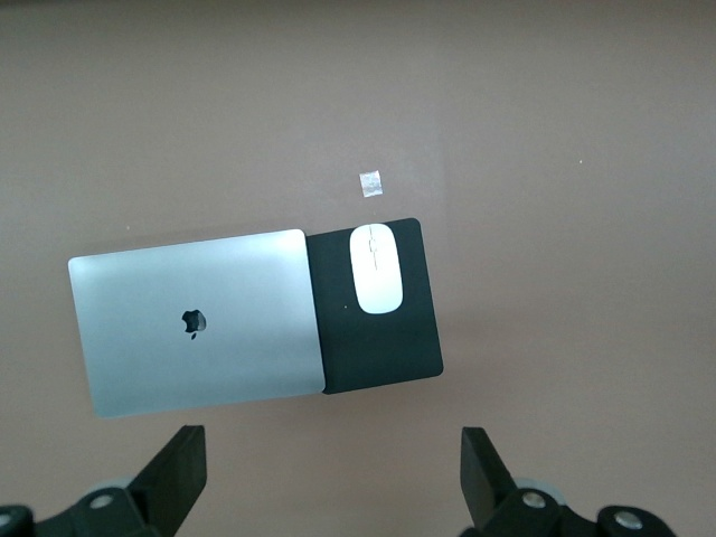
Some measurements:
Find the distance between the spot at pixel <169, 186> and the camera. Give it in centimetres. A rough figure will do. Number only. 55
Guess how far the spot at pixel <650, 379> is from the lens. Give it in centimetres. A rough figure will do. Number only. 56
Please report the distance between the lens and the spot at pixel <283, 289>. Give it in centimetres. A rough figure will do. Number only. 54
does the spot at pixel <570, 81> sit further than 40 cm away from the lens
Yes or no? Yes.
